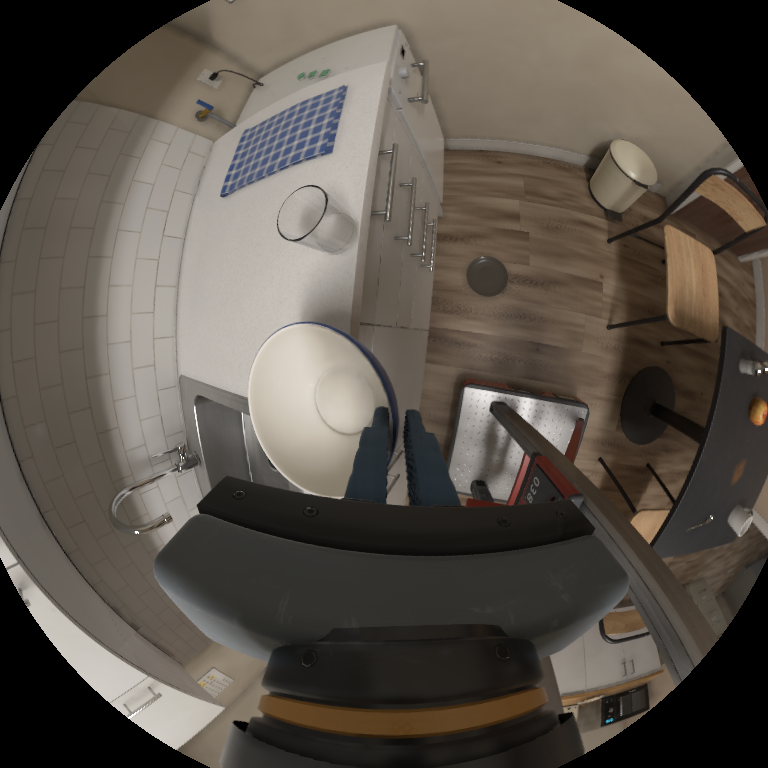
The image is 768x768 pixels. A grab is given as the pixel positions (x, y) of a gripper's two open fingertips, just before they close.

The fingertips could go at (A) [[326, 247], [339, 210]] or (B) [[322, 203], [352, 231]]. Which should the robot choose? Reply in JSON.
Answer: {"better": "B", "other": "finger_hits_object"}

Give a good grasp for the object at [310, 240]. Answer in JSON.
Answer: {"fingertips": [[311, 254], [346, 200]]}

